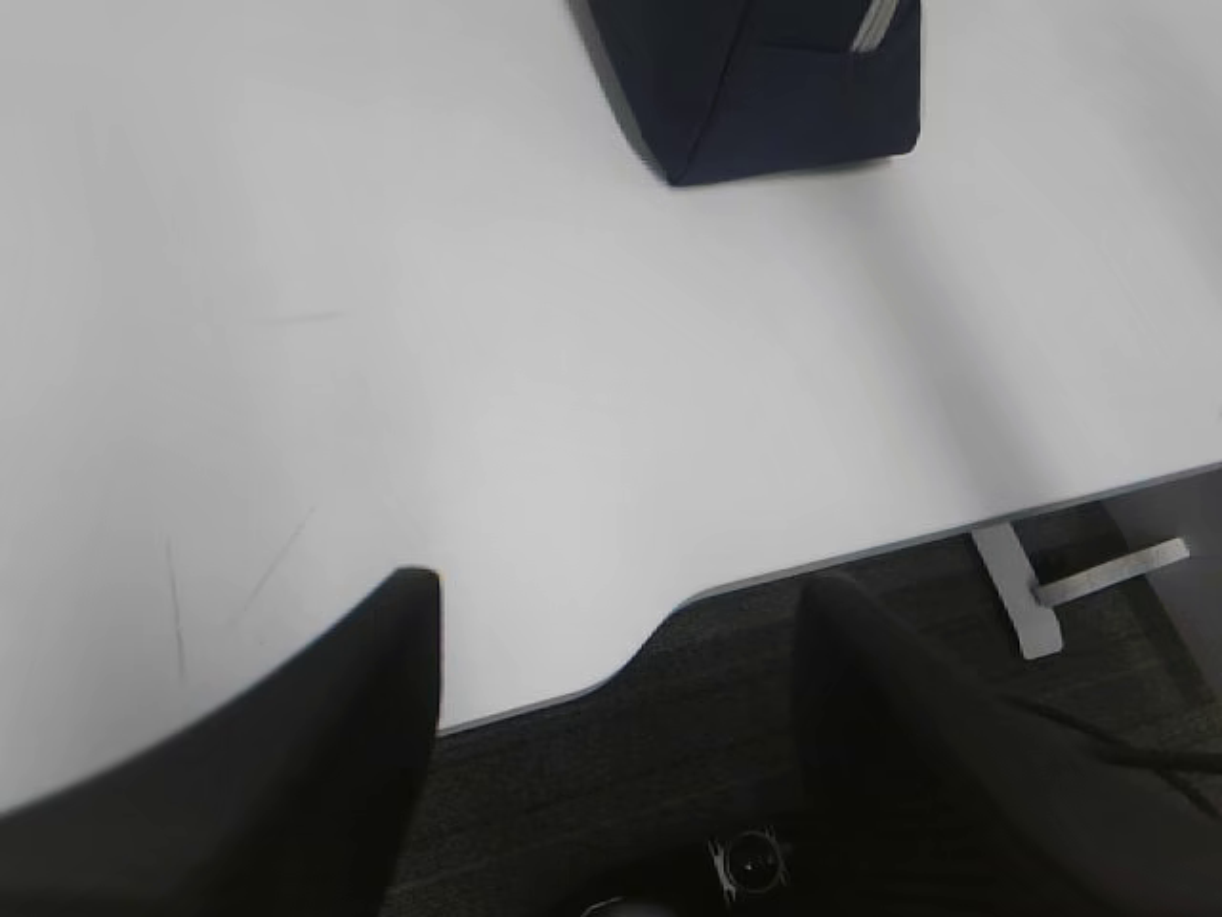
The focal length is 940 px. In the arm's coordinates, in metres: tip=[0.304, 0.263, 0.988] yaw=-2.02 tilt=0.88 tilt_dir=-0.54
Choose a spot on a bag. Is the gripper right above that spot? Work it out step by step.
Bag: at (739, 86)
Where the gripper would land: (538, 845)
Offset right in the picture ≈ 0.070 m
Offset up in the picture ≈ 0.301 m
Picture right, in the arm's axes = (cos(yaw), sin(yaw)) = (cos(-2.02), sin(-2.02)) = (-0.434, -0.901)
Picture up, in the arm's axes = (-sin(yaw), cos(yaw)) = (0.901, -0.434)
Move = offset right * picture right + offset up * picture up = 0.070 * (-0.434, -0.901) + 0.301 * (0.901, -0.434) = (0.241, -0.194) m
New position = tip + move = (0.304, 0.263) + (0.241, -0.194) = (0.545, 0.069) m
Length of the move = sqrt(0.241^2 + (-0.194)^2) = 0.309 m
Lined up (within 0.02 m)? 0.309 >= 0.02, so no
